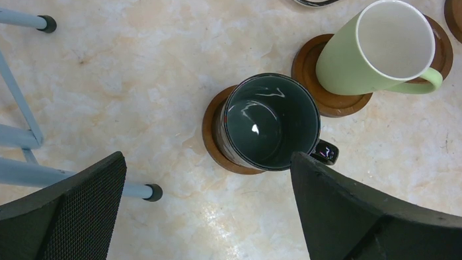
(1) If the pale green cup at (377, 54) tows the dark grey-green cup at (266, 127) behind it, which way is the pair heading in the image, left or right?
Solution: right
(2) Setting something down next to the dark grey-green cup at (266, 127) but not between the dark grey-green cup at (266, 127) and the pale green cup at (377, 54), which side of the dark grey-green cup at (266, 127) should it go, right or left?
Solution: left
